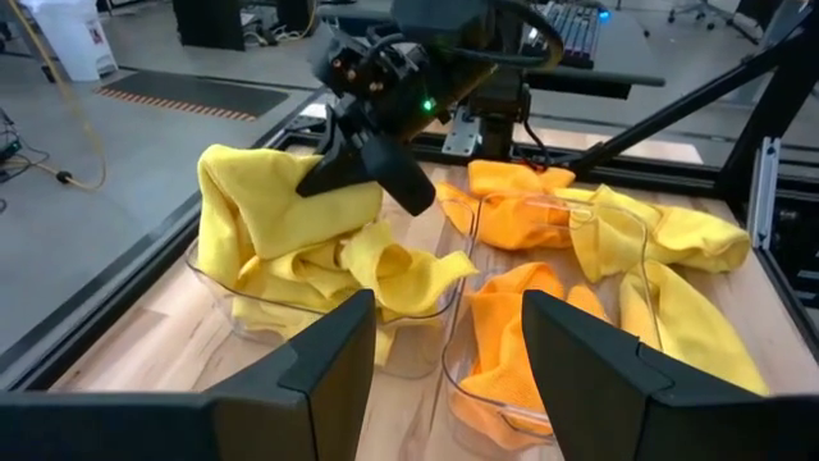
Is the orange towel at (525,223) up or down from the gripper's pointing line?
down
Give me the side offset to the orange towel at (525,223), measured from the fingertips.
12.9 cm right
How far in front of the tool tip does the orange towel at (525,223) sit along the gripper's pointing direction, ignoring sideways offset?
39.9 cm
